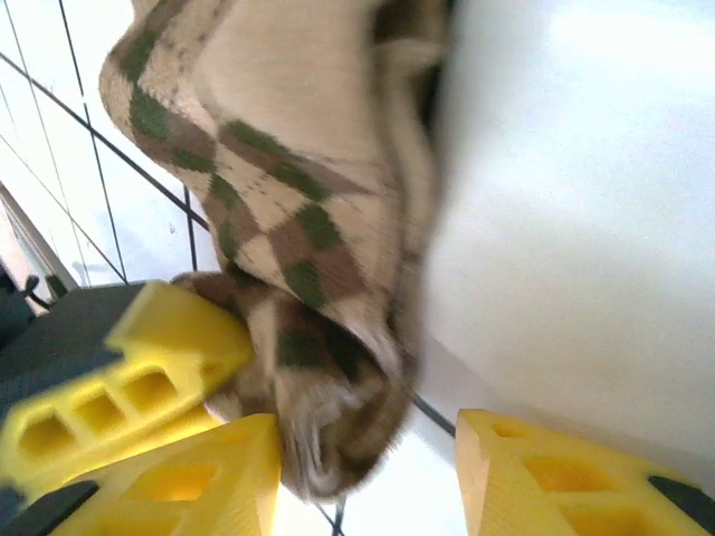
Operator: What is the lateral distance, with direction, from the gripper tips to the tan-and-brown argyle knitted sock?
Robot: 1.7 cm left
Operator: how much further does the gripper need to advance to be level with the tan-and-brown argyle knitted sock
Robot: 1.6 cm
